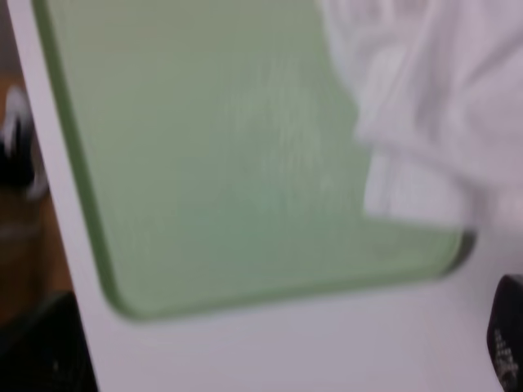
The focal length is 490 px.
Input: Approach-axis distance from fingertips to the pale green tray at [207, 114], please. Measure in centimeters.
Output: 23.1
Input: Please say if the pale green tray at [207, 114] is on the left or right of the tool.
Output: left
